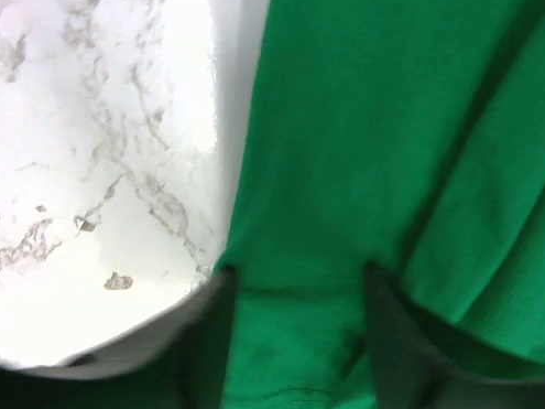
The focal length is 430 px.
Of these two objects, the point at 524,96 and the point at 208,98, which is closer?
the point at 524,96

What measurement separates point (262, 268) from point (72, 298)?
77 millimetres

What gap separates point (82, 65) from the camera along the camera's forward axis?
12.5 cm

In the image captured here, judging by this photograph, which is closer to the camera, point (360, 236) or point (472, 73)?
point (472, 73)

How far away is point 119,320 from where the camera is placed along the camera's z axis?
0.549ft

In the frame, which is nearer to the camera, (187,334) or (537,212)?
(187,334)

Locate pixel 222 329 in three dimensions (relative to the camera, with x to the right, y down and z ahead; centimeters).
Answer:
(-1.4, 3.6, 12.4)

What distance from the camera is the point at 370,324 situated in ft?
0.43

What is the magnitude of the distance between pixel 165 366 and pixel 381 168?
80 millimetres

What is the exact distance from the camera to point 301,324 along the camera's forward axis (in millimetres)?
147

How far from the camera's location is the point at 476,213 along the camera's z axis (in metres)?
0.12

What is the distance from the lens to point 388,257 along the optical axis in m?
0.13

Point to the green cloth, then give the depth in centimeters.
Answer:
(439, 125), 11.7 centimeters

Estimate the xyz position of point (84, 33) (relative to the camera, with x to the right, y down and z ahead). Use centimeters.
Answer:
(-5.0, -4.6, 12.1)

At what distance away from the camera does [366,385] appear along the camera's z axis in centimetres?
14.4

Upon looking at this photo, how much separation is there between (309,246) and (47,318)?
0.11m

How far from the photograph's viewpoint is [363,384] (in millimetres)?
145

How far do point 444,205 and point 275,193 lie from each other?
4.9cm
